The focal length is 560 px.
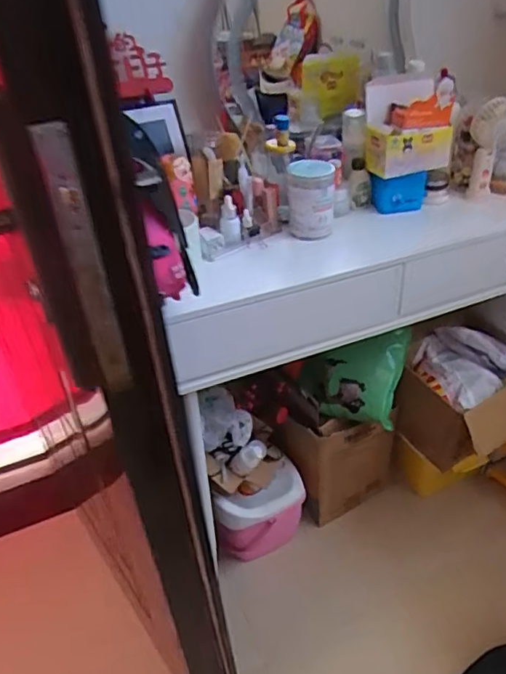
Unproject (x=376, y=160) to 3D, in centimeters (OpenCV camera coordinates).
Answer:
(23.2, -32.6, 103.3)

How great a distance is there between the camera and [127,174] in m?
0.523

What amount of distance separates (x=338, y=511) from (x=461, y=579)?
0.322 meters

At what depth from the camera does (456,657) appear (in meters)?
1.091

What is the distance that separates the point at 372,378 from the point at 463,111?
57.6 centimetres

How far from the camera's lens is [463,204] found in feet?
3.457

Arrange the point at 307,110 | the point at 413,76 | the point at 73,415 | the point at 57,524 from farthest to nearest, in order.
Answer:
the point at 73,415 → the point at 57,524 → the point at 307,110 → the point at 413,76

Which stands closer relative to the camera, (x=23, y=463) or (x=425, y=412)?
(x=425, y=412)

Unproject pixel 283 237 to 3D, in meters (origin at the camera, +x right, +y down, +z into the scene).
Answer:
(0.059, -0.181, 1.027)

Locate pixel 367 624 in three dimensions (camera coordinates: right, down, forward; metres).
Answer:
(0.249, 0.624, 1.168)

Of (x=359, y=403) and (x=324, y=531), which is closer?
(x=359, y=403)

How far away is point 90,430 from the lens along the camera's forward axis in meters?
1.687

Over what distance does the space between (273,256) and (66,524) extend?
0.878 metres

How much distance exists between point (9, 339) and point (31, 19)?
3.501ft

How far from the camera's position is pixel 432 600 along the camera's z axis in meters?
1.186

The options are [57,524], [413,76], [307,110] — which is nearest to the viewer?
[413,76]

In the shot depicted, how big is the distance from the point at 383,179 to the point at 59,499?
3.585 ft

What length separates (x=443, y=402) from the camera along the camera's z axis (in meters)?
1.090

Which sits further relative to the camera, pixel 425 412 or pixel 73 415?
pixel 73 415

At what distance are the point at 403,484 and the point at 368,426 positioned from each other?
1.129ft

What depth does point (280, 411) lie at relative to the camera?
3.896 feet

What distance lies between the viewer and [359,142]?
103.5 cm

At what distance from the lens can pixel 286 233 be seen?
1.027 metres
